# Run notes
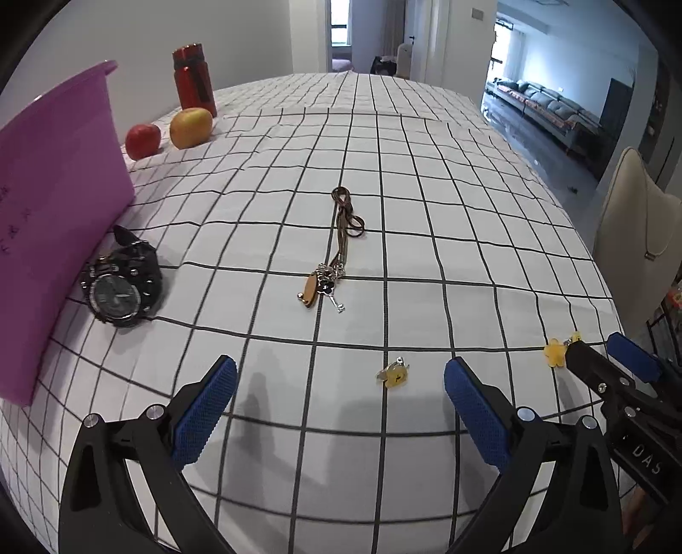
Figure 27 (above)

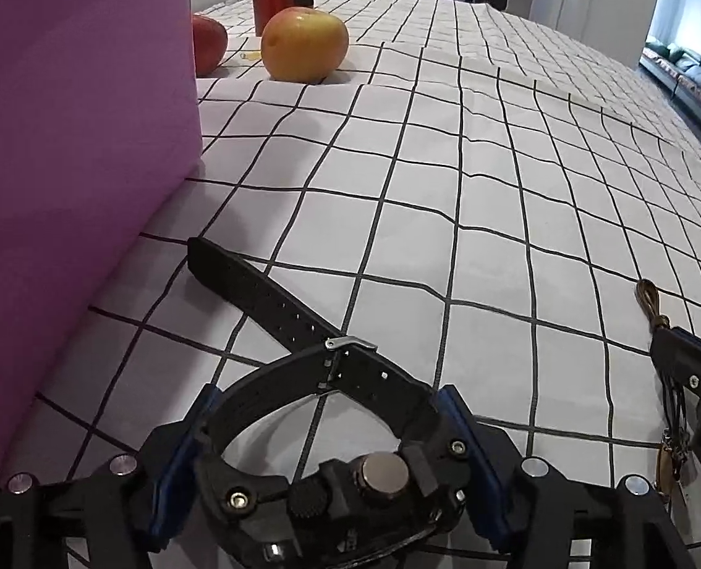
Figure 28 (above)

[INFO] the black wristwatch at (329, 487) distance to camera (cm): 6.3
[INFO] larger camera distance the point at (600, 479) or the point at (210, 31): point at (210, 31)
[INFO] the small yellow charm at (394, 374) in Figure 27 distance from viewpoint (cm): 12.6
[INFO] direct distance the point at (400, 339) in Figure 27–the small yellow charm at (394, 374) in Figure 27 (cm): 2.2
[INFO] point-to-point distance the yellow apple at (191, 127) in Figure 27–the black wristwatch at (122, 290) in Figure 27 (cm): 29.4
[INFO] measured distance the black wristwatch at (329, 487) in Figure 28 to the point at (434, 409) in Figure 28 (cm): 4.3
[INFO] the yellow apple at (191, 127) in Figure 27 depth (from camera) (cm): 28.4
